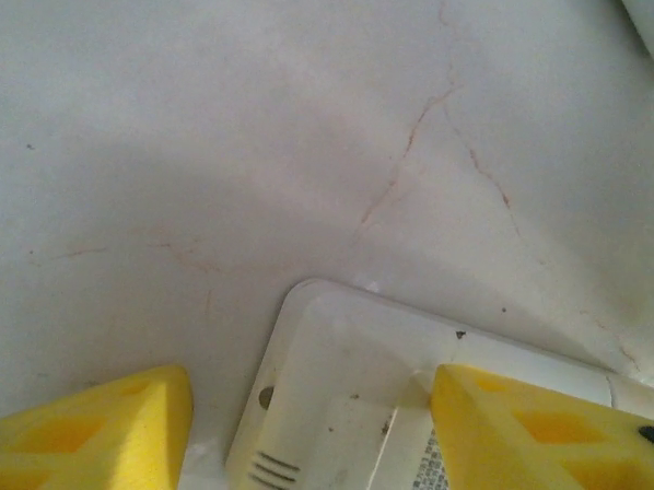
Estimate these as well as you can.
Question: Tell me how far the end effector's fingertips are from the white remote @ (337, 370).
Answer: approx 1 cm

